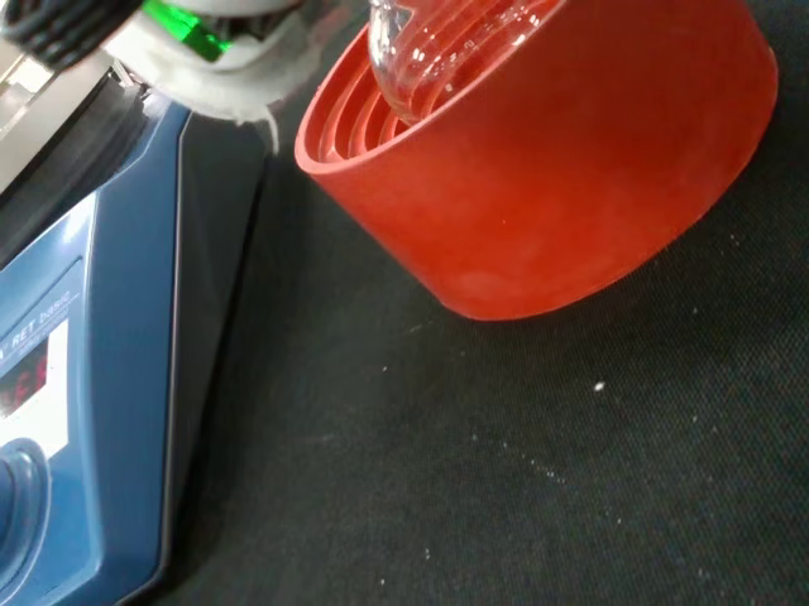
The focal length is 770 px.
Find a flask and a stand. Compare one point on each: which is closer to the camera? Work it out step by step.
Flask: pixel (436, 43), depth ≈ 16.0 cm
Stand: pixel (569, 166), depth ≈ 13.6 cm
Compare the depths: 13.6 < 16.0
Closer to the camera: stand
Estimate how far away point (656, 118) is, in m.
0.136
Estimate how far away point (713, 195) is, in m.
0.147
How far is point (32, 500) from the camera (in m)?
0.183
